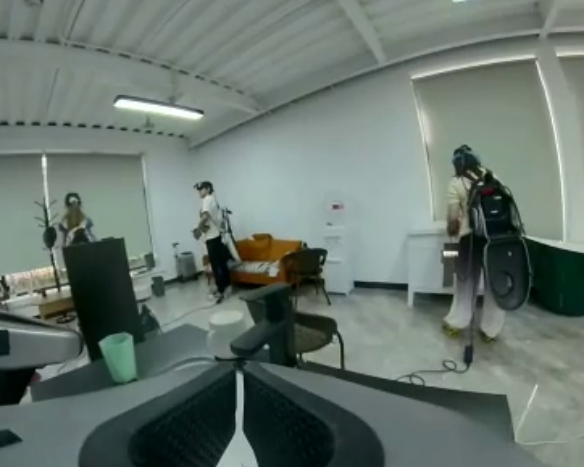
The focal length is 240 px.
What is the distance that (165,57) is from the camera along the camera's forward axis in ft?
6.694

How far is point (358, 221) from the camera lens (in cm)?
315.5

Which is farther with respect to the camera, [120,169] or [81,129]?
[120,169]

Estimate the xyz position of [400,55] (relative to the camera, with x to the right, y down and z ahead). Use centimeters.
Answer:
(129.3, -199.3, 241.3)

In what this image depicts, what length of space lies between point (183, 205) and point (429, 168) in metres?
4.138

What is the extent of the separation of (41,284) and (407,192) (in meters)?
5.173

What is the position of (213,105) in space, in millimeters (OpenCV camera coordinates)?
(-1167, -2038, 3480)

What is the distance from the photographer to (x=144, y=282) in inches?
134.76

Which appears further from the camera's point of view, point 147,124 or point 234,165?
point 234,165

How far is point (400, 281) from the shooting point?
2951 millimetres

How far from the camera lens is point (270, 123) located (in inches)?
144.83

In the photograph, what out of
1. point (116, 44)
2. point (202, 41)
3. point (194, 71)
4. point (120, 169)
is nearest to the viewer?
point (116, 44)

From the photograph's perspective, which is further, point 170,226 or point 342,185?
point 170,226

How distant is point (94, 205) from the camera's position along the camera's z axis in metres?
3.209

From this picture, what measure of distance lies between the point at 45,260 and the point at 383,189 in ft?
15.956

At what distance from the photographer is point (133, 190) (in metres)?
3.770

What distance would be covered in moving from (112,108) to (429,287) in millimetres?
4559

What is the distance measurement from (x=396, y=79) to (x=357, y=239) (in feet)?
6.728

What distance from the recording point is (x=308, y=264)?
2.701m

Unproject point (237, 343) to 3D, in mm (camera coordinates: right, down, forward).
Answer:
(-80, 172, 352)

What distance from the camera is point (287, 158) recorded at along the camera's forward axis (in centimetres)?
359.0

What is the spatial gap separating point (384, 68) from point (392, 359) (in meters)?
3.185

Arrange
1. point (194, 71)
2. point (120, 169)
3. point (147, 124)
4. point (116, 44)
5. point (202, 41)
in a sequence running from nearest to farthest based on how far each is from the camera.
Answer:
point (116, 44)
point (202, 41)
point (194, 71)
point (147, 124)
point (120, 169)
